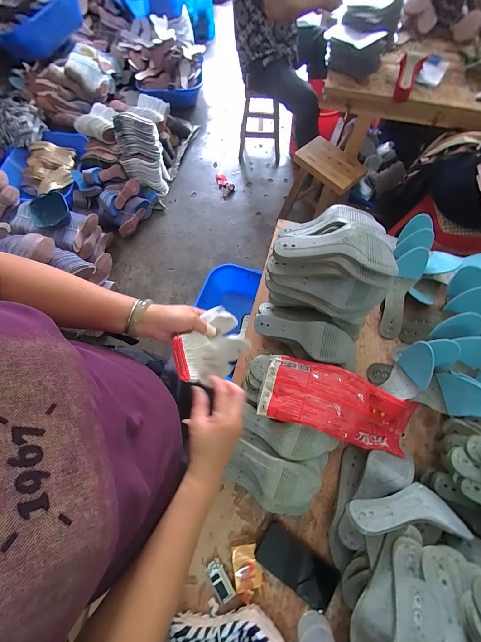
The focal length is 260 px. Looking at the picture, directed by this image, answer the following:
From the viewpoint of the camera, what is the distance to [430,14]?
116.3cm

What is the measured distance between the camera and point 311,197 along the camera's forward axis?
1.57 metres

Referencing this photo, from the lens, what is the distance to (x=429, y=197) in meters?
1.08

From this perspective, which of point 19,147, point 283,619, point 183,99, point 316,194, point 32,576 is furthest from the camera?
point 183,99

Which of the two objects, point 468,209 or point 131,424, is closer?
point 131,424

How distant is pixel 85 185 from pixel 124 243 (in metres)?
0.39

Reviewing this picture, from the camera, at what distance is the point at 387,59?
1.16 meters

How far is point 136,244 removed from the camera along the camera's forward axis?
5.389 ft

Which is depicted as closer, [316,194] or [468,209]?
[468,209]

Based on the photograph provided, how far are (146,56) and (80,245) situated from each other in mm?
1694

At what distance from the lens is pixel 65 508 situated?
156 millimetres

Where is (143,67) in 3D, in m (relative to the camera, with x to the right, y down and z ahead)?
(-0.747, -1.944, 1.967)

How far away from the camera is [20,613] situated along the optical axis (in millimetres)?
127

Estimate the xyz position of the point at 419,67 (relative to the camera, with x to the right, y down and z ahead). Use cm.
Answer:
(71.9, -101.7, 102.8)

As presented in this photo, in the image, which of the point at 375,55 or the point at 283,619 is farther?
the point at 375,55

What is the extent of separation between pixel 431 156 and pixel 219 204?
1.18m

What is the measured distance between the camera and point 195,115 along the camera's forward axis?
2077mm

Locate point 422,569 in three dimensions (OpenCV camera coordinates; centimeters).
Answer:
(28.8, 39.1, 40.4)

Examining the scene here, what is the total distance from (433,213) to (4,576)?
1.43 meters

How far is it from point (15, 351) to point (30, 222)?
63.68 inches

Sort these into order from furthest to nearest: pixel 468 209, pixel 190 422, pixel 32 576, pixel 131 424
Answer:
pixel 468 209
pixel 190 422
pixel 131 424
pixel 32 576

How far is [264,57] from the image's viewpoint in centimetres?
134.4

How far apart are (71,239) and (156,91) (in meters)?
1.50
